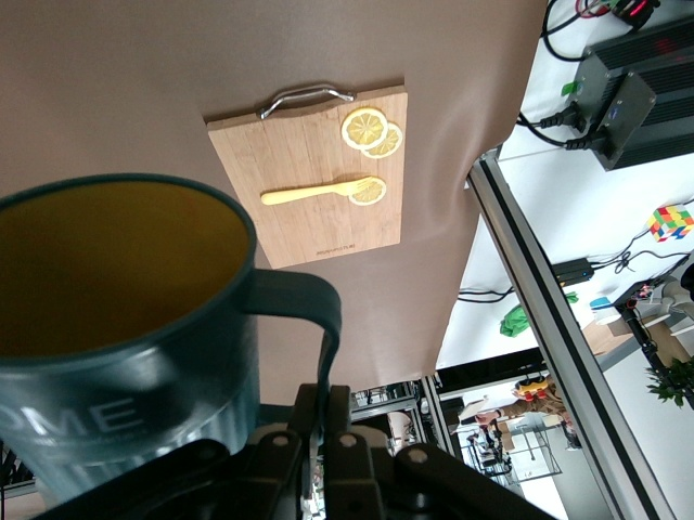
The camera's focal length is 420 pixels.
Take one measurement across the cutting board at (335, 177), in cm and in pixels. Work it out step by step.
True size ≈ 23.4 cm
Edges: (238, 196), (402, 164)
Size in pixels = √((402 − 238)² + (196 − 164)²) = 167 px
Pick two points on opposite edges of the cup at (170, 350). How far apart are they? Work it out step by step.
True size ≈ 8.7 cm
Edges: (170, 177), (170, 450)
Size in pixels = 450 − 177 = 273 px
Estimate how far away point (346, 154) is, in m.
0.555
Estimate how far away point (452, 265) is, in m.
0.924
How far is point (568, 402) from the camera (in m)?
0.462
